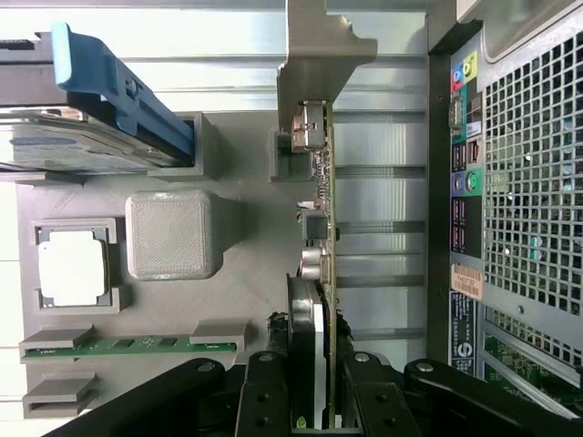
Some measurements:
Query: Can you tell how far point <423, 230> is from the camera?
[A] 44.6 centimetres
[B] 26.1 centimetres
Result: [B] 26.1 centimetres
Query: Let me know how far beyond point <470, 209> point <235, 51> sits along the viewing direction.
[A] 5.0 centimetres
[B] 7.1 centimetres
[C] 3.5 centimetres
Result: [C] 3.5 centimetres
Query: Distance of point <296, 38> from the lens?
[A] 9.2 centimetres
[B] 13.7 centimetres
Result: [A] 9.2 centimetres
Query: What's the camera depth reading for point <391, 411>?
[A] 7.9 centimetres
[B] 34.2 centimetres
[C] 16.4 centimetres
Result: [A] 7.9 centimetres
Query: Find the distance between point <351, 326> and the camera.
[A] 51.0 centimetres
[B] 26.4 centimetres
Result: [B] 26.4 centimetres
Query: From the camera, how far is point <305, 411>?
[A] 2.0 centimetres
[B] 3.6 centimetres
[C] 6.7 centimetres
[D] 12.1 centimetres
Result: [D] 12.1 centimetres
